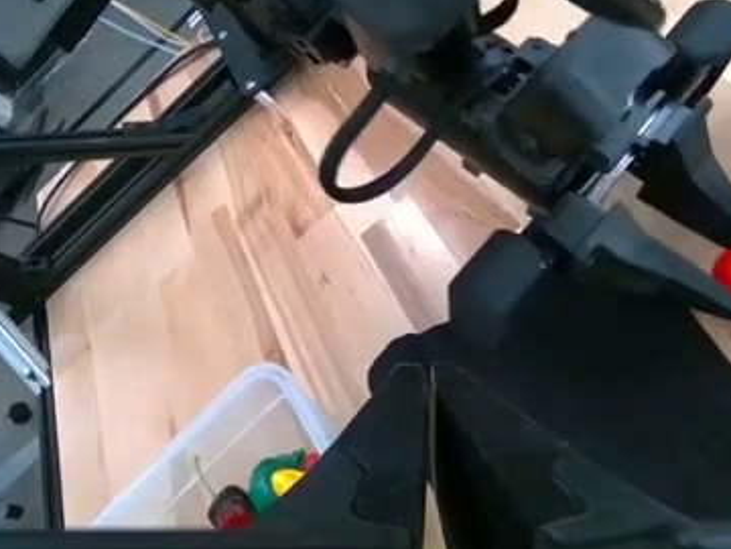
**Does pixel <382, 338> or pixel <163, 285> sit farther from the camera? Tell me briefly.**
Pixel <163, 285> is deeper.

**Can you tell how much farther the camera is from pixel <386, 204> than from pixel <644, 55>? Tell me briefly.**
Estimated 20.7 centimetres.

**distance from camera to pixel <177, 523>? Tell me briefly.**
I'd say 37.3 centimetres.

